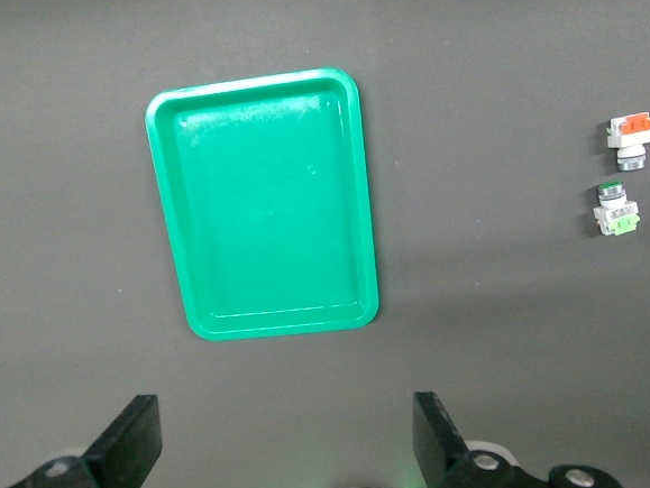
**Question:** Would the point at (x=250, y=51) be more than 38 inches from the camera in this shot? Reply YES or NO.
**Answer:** NO

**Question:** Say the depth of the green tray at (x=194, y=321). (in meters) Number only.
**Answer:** 0.596

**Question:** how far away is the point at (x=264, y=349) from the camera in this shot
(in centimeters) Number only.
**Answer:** 63.1

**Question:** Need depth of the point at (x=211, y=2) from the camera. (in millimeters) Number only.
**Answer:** 529

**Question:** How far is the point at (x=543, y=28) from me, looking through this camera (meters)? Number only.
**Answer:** 0.522

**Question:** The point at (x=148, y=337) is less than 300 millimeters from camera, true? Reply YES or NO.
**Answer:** NO

